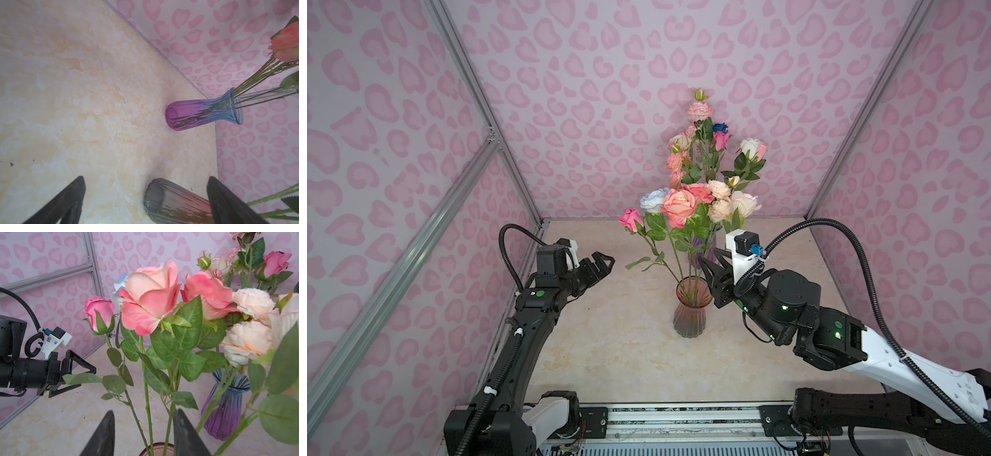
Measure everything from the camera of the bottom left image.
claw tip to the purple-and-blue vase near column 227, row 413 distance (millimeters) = 410
